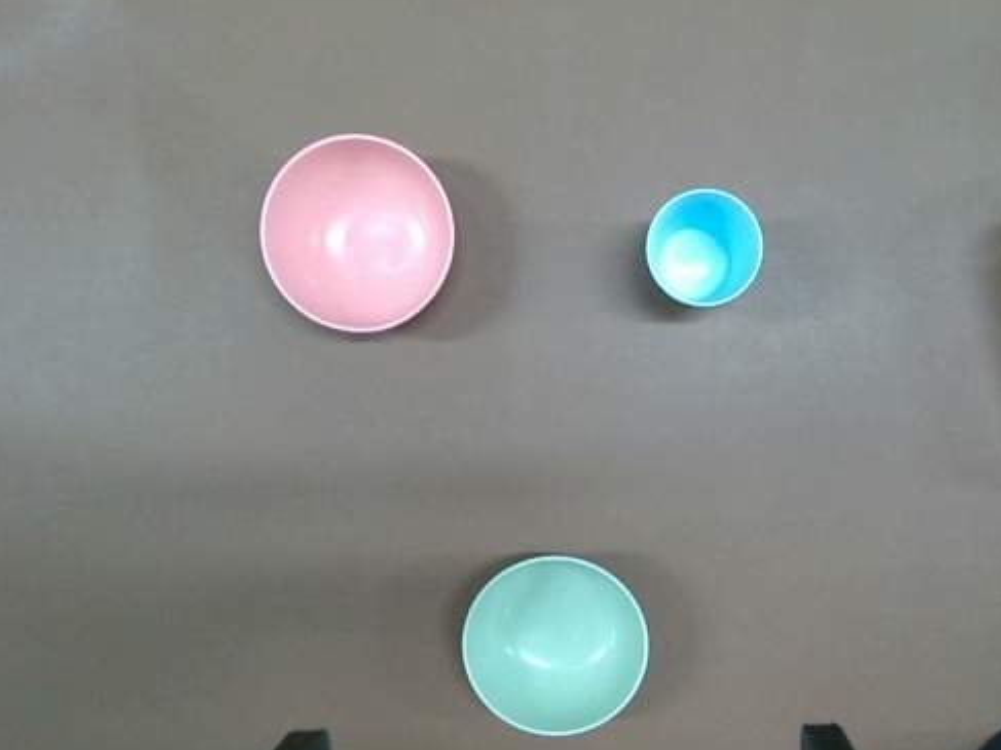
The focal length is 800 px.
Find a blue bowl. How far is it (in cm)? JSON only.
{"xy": [706, 237], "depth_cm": 58.9}
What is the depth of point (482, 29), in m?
0.587
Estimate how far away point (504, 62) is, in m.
0.589
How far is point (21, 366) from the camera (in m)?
0.607
